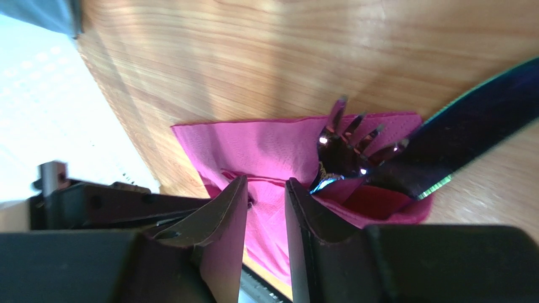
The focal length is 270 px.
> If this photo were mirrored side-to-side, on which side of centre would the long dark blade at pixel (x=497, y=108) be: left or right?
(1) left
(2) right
1
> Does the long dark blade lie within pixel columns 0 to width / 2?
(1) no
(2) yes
1
